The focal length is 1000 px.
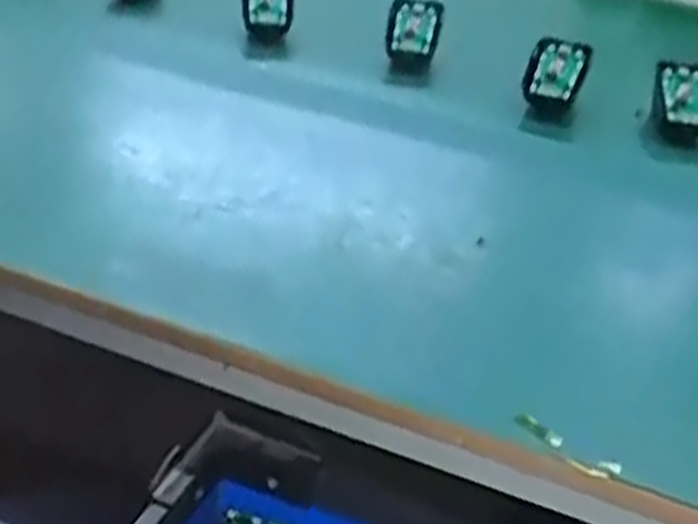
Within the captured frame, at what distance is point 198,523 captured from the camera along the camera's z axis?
1.853ft

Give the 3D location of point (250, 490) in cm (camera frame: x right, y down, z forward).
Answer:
(-5.4, 12.6, 55.0)

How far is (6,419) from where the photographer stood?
57.08 inches

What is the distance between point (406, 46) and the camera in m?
0.840

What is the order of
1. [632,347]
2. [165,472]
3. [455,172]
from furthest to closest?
[632,347]
[455,172]
[165,472]

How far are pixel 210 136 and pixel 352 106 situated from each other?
15.5 cm

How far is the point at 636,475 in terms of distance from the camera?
94.5cm

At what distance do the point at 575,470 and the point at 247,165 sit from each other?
325 mm

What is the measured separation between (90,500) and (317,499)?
1020mm

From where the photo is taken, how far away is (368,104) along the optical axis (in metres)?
0.814

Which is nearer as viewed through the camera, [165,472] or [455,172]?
[165,472]

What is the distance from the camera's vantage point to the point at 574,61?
78.6cm

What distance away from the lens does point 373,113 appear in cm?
81.2

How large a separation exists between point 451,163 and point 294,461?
9.63 inches

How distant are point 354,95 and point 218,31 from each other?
150 millimetres

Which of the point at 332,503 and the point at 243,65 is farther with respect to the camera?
the point at 243,65

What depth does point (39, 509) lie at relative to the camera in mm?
1520

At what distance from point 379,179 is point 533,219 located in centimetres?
16.2

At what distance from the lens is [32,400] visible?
1.411 meters

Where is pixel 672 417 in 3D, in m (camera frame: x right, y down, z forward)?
(0.285, 0.137, 0.880)

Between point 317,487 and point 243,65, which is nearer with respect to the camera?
point 317,487

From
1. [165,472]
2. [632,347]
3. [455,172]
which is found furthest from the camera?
[632,347]

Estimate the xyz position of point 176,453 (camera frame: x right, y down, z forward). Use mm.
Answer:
(-90, 100, 523)
